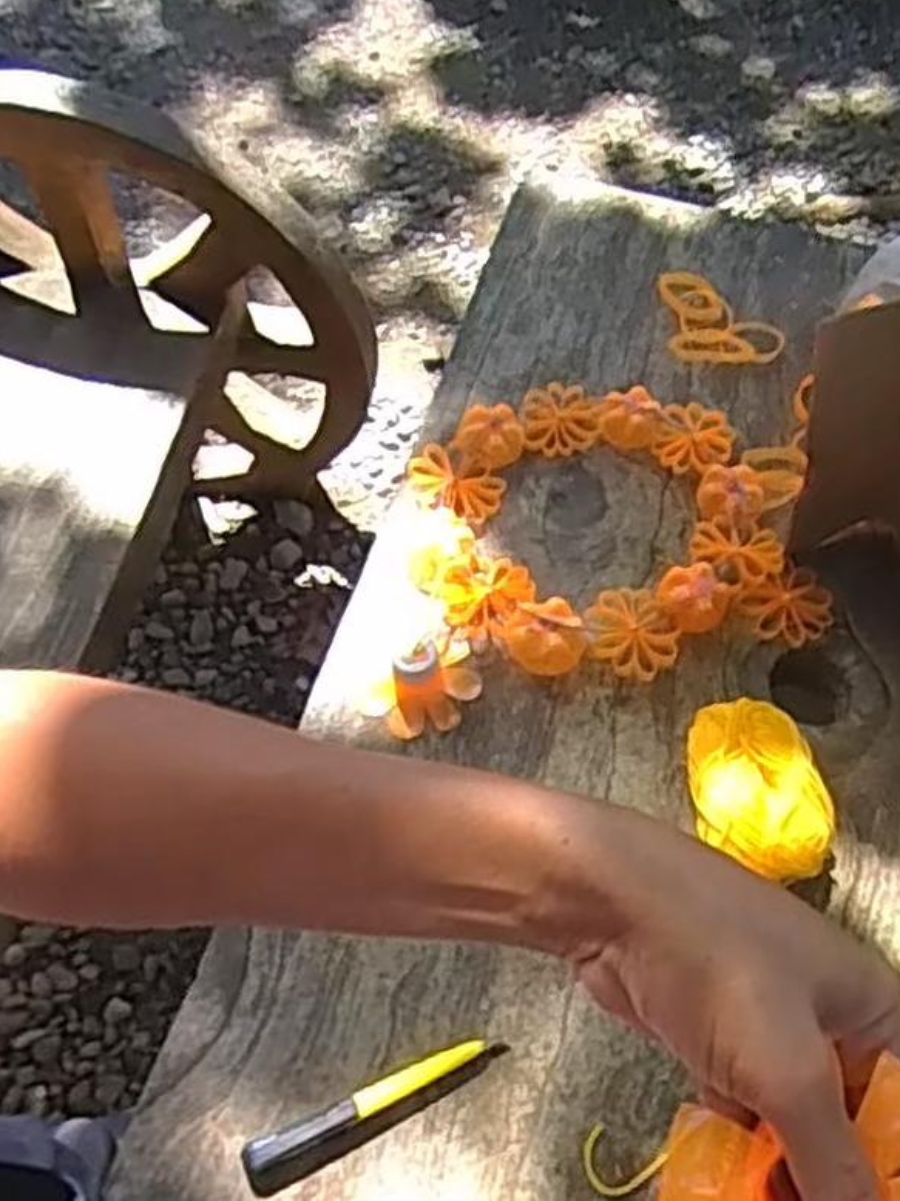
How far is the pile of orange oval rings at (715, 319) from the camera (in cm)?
91.2
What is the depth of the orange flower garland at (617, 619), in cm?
76.3
